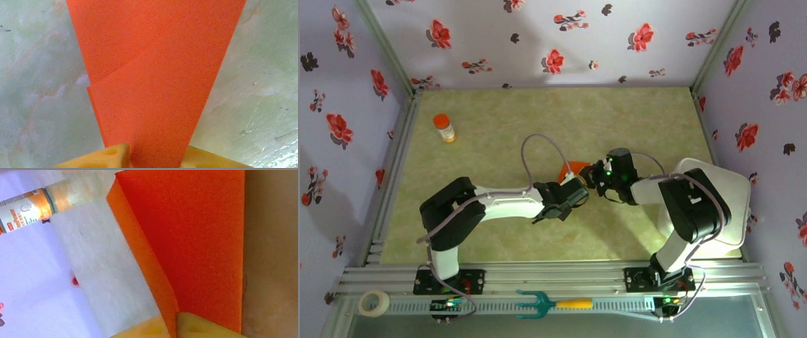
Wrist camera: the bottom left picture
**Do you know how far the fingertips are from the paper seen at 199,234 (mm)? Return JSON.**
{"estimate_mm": 31}

